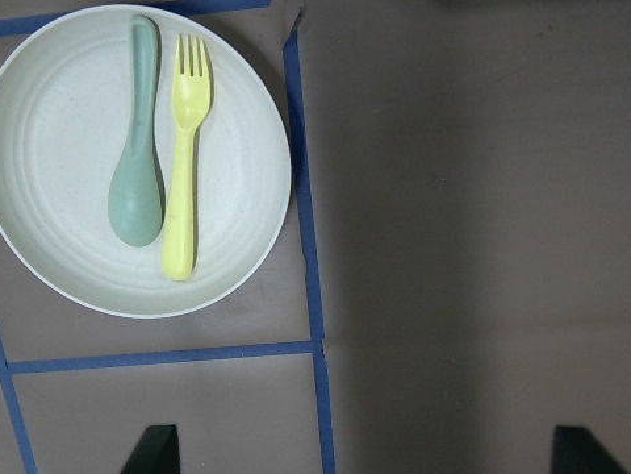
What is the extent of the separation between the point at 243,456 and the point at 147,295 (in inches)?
6.10

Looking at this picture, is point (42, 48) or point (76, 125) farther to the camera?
point (76, 125)

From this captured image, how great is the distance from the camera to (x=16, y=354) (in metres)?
0.461

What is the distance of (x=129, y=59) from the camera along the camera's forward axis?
1.270 ft

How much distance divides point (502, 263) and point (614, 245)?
0.076 meters

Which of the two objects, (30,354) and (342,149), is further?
(30,354)

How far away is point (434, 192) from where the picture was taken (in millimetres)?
415

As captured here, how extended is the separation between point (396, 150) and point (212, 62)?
0.130 m

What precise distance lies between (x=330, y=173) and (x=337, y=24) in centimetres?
9.4

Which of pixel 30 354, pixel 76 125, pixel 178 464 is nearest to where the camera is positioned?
pixel 178 464

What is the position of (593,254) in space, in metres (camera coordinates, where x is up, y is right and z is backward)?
(-0.012, 0.192, -0.427)

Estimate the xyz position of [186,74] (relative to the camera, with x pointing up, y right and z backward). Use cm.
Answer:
(10.1, -8.0, -38.2)

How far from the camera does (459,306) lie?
44.2 centimetres

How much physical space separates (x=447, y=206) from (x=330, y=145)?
89mm

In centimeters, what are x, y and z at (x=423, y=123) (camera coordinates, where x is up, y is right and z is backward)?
(7.4, 7.0, -39.9)

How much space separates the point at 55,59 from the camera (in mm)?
384

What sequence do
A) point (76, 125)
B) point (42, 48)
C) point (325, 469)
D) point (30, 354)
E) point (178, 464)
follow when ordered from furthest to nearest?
point (325, 469) > point (30, 354) > point (76, 125) > point (42, 48) > point (178, 464)

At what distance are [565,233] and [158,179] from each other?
27.9 cm

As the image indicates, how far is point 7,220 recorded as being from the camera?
411mm

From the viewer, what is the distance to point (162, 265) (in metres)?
0.427

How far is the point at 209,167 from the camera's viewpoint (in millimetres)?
410

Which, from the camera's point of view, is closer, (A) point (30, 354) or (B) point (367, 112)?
(B) point (367, 112)

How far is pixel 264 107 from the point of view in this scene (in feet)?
1.289
